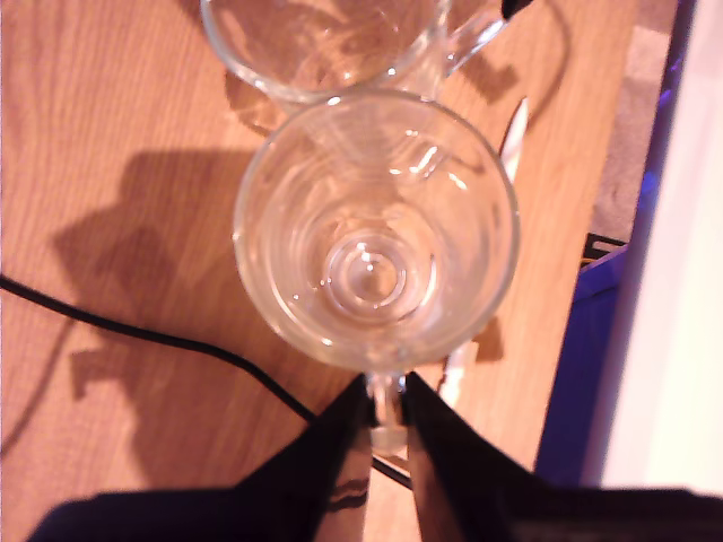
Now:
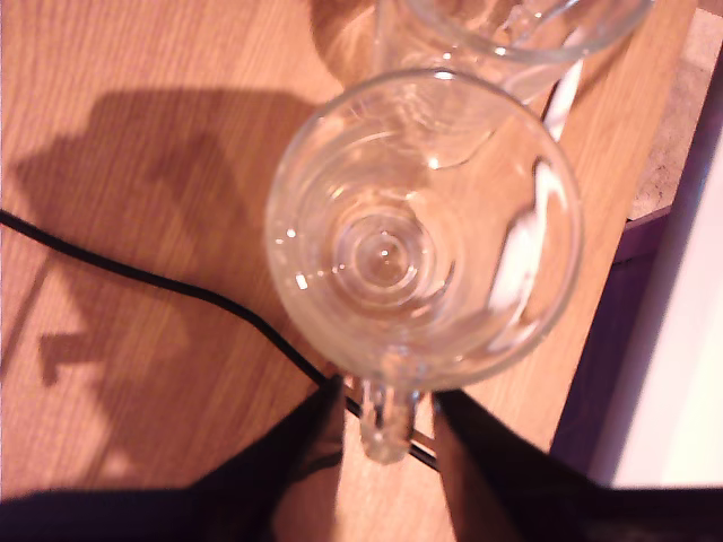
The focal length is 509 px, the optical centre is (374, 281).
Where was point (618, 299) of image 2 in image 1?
[586, 324]
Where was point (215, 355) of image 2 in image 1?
[216, 402]
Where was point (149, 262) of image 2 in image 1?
[154, 322]
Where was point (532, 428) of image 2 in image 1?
[515, 449]
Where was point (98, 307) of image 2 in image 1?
[110, 366]
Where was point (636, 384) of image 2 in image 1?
[610, 403]
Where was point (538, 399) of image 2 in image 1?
[517, 423]
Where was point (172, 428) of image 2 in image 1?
[180, 473]
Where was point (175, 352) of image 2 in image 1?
[180, 402]
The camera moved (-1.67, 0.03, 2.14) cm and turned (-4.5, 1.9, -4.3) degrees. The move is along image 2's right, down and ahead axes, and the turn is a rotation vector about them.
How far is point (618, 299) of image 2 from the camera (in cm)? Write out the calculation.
Same point in image 1: (586, 324)
Lens distortion: small
With the camera's turn undone = (586, 324) rotated by (4.5, -1.9, 4.3) degrees = (563, 299)
Parallax in x = 563 - 618 = -55 px
Pixels from centre = 563 - 374 = 189 px
Depth = (focal length * move right - pixels from centre * move ahead) / parallax = (509 * (-1.67) - 189 * 2.14) / (-55) = (-850.03 - 404.46) / (-55) = -1254.49 / (-55) = 22.8 cm
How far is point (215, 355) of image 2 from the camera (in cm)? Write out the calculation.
Same point in image 1: (216, 402)
Lens distortion: small
With the camera's turn undone = (216, 402) rotated by (4.5, -1.9, 4.3) degrees = (193, 349)
Parallax in x = 193 - 215 = -22 px
Pixels from centre = 193 - 374 = -181 px
Depth = (focal length * move right - pixels from centre * move ahead) / parallax = (509 * (-1.67) - (-181) * 2.14) / (-22) = (-850.03 - (-387.34)) / (-22) = -462.69 / (-22) = 21.0 cm
